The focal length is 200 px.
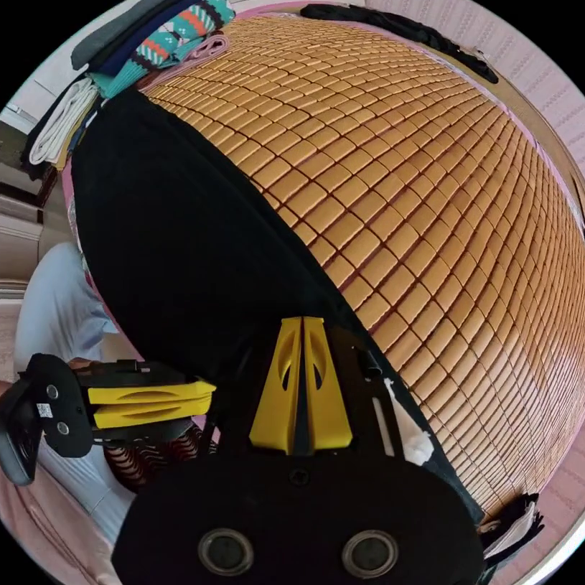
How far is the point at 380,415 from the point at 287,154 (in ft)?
0.787

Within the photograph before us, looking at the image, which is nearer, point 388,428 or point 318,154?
point 388,428

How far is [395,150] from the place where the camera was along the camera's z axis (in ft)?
0.641

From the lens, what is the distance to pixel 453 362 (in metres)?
0.159

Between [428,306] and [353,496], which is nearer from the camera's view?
[353,496]

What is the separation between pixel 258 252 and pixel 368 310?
0.111 m

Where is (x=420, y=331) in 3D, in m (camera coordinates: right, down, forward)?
(0.124, 0.035, 0.167)

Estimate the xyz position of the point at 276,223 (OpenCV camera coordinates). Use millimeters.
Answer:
(-14, -62, 176)

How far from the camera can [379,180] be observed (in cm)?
19.0

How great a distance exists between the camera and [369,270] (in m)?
0.178

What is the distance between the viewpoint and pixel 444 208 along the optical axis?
183 mm

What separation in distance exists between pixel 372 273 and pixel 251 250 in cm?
11.1

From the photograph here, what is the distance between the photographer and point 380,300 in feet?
0.570

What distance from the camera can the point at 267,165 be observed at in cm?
19.4

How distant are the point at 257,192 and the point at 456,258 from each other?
0.216 meters

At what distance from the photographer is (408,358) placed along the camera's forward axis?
0.542 feet

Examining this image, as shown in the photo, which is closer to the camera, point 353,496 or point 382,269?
point 353,496

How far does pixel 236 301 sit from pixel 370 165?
201 mm

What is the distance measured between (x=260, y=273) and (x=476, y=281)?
0.760 feet

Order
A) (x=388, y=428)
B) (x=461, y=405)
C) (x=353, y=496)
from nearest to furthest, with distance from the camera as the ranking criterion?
(x=353, y=496) < (x=388, y=428) < (x=461, y=405)

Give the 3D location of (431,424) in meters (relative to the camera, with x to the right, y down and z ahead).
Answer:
(0.151, 0.137, 0.153)

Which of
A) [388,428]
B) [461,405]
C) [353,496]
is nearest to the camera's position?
[353,496]

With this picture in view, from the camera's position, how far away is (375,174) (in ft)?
0.624
